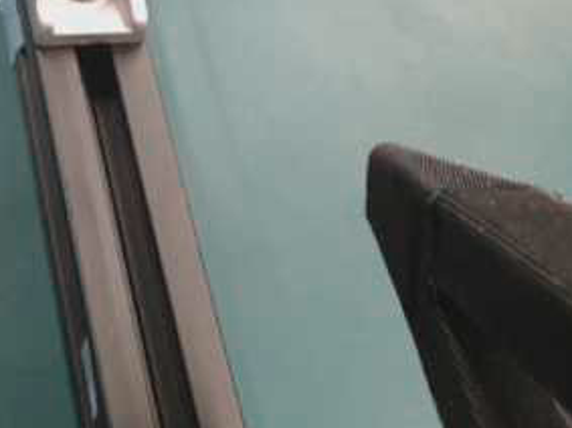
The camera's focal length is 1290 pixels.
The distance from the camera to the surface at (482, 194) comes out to 0.140 meters.
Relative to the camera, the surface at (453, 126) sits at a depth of 0.266 meters.
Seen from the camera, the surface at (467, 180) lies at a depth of 0.147 meters.
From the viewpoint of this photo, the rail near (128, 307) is 0.186 meters away.
